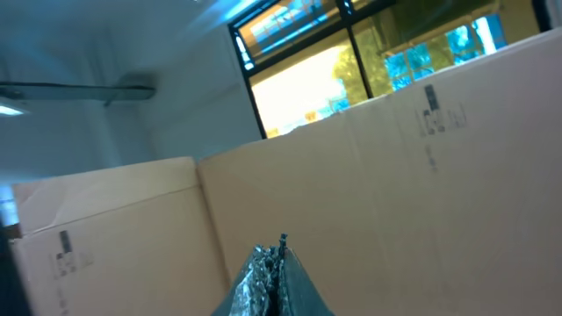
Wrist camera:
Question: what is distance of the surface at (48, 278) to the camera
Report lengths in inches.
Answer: 31.5

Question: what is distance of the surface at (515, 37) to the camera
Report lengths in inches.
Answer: 88.3

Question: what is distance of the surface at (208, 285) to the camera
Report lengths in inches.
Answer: 47.9

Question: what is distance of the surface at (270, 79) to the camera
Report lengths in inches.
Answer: 127.6

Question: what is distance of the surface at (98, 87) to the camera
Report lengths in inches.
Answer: 140.2

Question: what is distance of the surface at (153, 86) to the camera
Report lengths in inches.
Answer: 151.4

